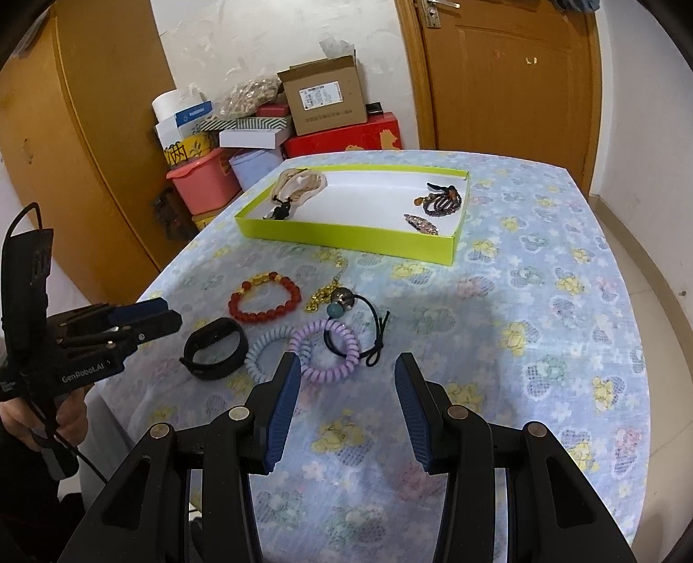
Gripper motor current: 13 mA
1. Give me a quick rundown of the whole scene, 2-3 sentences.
A table with a floral cloth holds several bracelets and coiled bands, plus a shallow box with more jewelry in it. A hand at the left holds another black gripper device. Behind the table are stacked boxes and containers, a wooden door and pale walls.
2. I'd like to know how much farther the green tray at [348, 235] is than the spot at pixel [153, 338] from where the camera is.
10.5 cm
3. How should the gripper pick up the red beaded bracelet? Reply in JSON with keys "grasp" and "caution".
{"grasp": "pinch one side of the beaded loop and lift straight up", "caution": "use light force and don't pull, so the beads and string aren't strained"}
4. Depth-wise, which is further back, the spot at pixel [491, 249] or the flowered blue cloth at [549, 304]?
the spot at pixel [491, 249]
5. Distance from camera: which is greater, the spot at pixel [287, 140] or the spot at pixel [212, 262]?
the spot at pixel [287, 140]
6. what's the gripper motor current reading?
The gripper motor current is 13 mA.
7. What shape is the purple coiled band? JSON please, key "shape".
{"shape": "ring"}
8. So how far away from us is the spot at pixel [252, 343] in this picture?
22.4 cm
